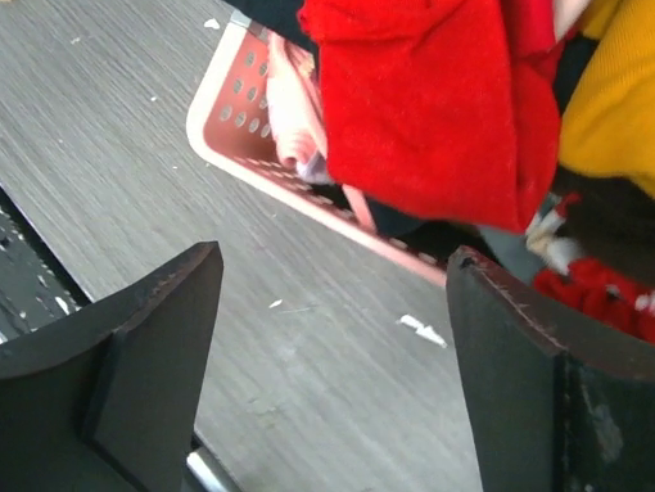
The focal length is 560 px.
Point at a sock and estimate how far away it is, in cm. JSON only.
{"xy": [436, 148], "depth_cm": 18.6}
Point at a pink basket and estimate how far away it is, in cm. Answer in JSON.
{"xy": [227, 113], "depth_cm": 28.3}
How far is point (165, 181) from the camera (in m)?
0.36
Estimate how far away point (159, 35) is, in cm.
37.3
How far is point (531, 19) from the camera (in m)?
0.18
